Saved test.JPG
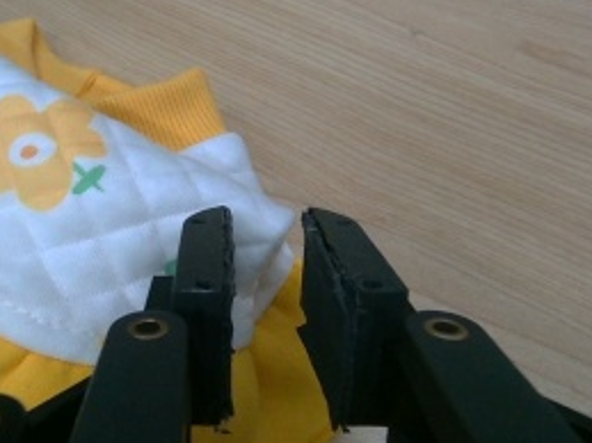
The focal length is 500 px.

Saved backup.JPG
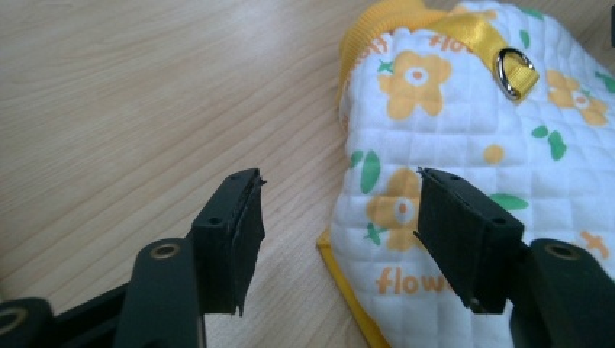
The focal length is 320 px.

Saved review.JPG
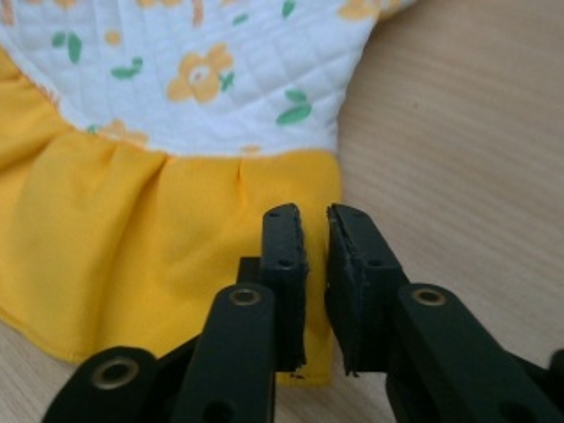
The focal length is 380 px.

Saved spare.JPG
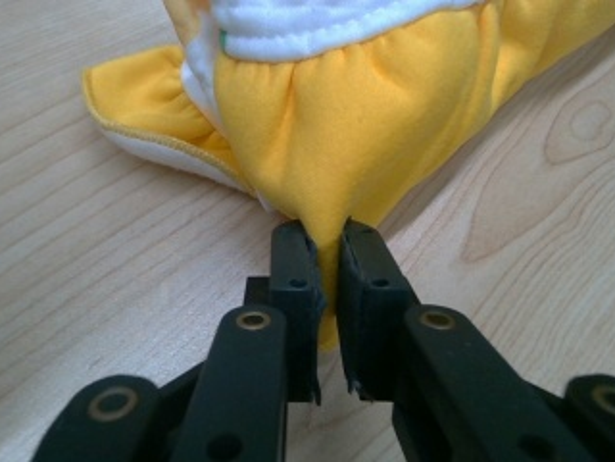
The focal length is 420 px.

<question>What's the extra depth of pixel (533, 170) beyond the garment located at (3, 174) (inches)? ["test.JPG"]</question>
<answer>2.7 inches.</answer>
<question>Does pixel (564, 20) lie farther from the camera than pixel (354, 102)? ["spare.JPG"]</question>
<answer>Yes.</answer>
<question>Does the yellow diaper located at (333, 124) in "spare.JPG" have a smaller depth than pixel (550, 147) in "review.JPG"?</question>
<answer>Yes.</answer>
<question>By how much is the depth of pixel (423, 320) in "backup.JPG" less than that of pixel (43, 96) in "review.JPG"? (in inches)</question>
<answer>2.5 inches.</answer>
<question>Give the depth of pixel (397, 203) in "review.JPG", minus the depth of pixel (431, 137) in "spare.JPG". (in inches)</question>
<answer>1.5 inches.</answer>
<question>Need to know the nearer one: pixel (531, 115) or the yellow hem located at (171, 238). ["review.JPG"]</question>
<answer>The yellow hem located at (171, 238).</answer>
